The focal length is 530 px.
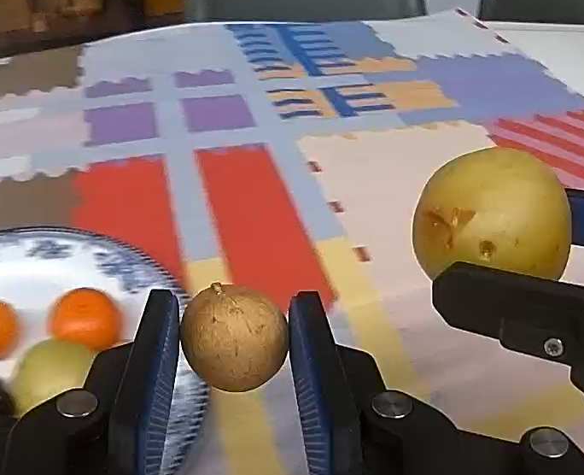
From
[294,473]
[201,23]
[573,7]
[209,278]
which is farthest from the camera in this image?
[573,7]

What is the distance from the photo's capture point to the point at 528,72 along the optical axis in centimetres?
59.8

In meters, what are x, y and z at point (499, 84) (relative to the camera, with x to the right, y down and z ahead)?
(0.248, -0.173, 0.568)

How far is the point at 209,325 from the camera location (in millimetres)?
114

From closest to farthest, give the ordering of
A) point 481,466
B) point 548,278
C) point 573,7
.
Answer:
1. point 481,466
2. point 548,278
3. point 573,7

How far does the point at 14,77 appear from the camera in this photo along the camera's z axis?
19.87 inches

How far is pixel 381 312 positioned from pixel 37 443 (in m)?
0.26

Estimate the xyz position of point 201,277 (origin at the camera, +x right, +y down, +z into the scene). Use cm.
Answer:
(-5.6, 2.5, 32.4)

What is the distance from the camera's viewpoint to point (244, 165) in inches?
16.23

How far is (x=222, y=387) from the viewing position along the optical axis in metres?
0.12

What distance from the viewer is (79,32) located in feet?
3.76

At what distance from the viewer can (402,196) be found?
399 millimetres

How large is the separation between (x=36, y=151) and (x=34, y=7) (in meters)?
0.97

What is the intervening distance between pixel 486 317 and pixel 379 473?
71mm

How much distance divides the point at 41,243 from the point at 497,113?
1.471ft

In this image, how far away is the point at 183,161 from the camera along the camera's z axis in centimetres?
41.1

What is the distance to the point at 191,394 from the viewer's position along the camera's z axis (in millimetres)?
248

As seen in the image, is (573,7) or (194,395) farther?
(573,7)

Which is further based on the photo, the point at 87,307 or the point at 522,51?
the point at 522,51

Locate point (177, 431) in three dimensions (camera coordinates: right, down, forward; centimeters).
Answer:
(-5.2, 9.3, 23.4)

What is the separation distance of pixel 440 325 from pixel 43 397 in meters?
0.22

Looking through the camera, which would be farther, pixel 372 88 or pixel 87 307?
pixel 372 88

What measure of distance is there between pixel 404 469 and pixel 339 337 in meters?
0.23
